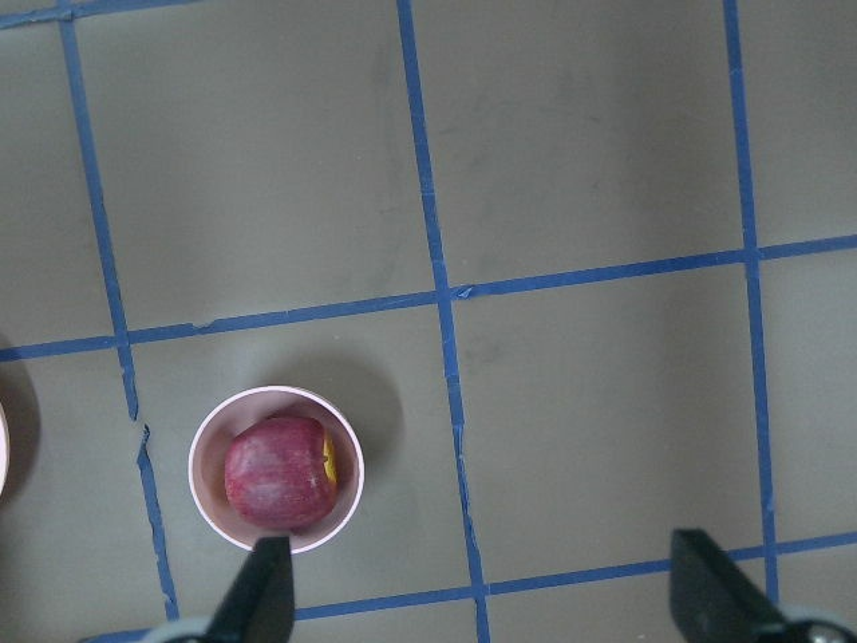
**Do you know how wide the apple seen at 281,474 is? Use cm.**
around 7.4 cm

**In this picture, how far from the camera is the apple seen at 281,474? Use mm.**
around 424 mm

